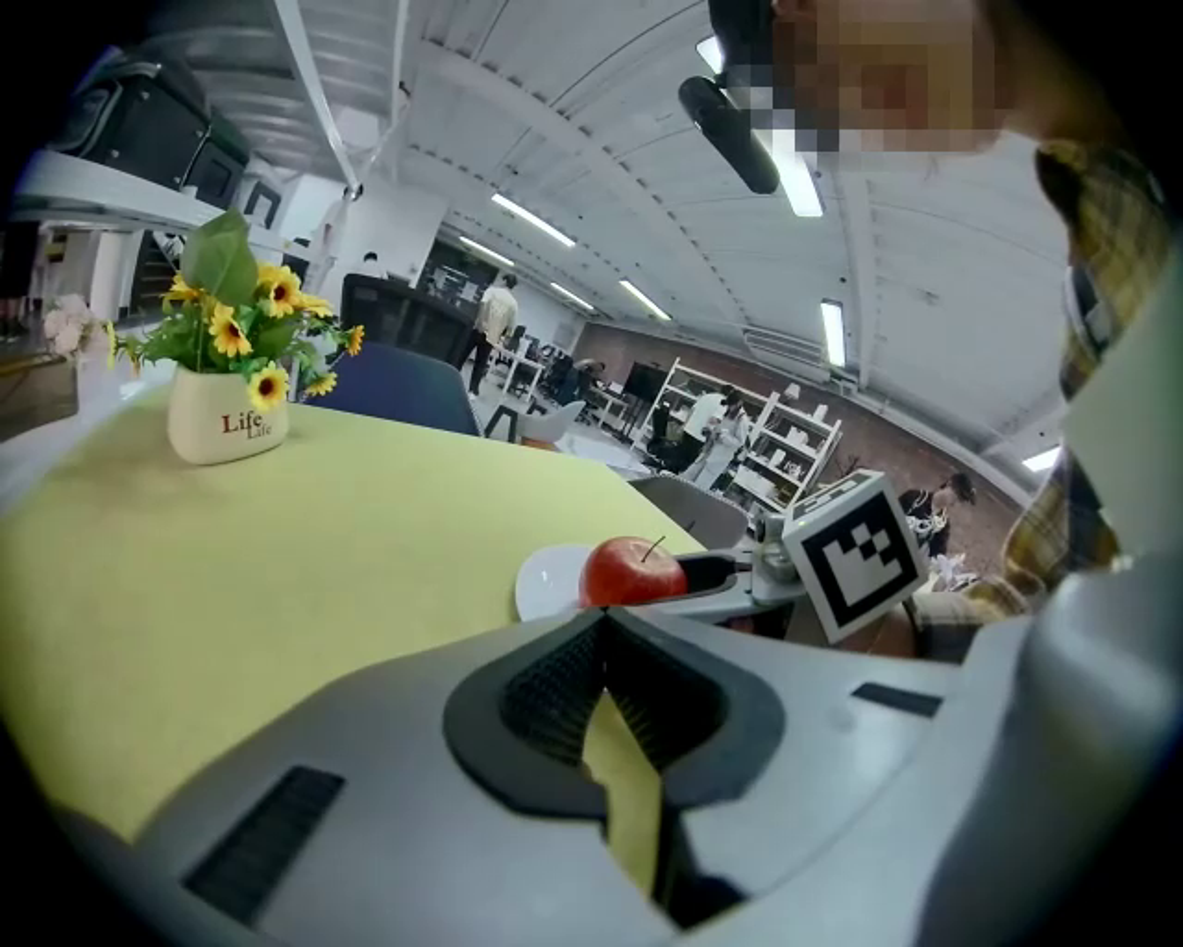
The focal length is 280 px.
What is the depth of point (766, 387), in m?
4.090
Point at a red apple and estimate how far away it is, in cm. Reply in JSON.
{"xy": [625, 570], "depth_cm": 17.8}
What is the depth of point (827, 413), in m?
3.514
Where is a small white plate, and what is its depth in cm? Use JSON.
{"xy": [548, 578], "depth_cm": 23.0}
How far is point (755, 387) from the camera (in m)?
4.197
